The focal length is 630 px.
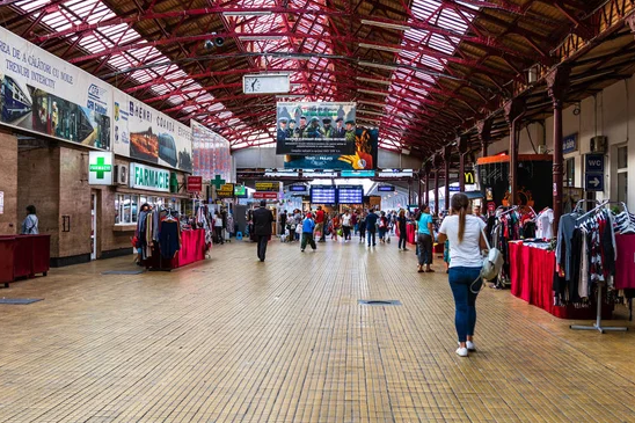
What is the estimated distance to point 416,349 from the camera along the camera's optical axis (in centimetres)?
643

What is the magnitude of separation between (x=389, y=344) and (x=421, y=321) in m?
1.55

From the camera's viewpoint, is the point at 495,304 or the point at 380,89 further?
the point at 380,89

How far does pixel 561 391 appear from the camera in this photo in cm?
492

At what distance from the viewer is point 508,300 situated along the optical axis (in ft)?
33.5

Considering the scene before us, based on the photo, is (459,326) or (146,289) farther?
(146,289)

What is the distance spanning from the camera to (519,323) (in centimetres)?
800

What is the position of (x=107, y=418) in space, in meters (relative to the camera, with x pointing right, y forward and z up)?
(-1.40, 4.20, -1.38)

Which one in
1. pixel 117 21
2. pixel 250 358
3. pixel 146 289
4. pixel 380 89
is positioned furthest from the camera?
pixel 380 89

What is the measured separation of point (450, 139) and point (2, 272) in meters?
25.7

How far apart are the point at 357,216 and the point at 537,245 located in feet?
110

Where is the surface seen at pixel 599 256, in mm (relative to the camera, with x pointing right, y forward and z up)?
(3305, 7404, -529)

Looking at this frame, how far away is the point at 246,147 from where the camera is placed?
1853 inches

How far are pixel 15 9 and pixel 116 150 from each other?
584 cm

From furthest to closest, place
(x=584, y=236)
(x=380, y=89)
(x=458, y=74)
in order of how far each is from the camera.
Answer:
(x=380, y=89) → (x=458, y=74) → (x=584, y=236)

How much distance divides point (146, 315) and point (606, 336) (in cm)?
575

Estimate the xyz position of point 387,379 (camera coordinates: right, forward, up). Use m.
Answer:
(0.58, 5.26, -1.40)

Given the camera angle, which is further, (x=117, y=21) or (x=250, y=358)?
(x=117, y=21)

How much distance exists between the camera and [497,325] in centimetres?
792

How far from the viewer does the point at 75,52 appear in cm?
1957

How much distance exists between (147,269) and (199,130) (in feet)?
43.6

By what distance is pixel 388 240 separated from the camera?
1252 inches

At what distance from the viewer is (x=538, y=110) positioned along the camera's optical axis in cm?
2424
